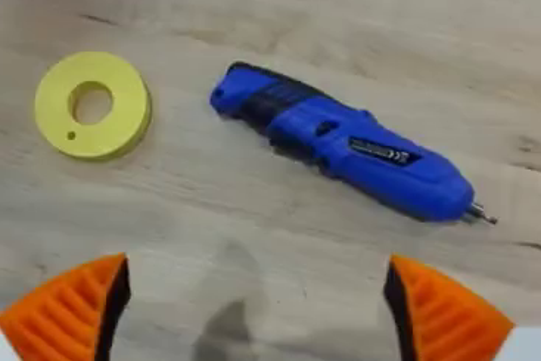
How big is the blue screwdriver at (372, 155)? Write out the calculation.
Real size ≈ 22.5 cm
Endpoints: (219, 81), (484, 210)
Apparent size = √((484 − 219)² + (210 − 81)²) = 295 px
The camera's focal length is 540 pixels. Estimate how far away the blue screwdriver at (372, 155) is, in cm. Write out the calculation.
Distance = focal length × real size / apparent size = 540 × 22.5 / 295 = 41.2 cm
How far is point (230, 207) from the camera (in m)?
0.424
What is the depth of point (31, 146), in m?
0.438
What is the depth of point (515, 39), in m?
0.439
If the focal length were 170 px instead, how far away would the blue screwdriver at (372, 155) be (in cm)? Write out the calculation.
Distance = focal length × real size / apparent size = 170 × 22.5 / 295 = 13.0 cm
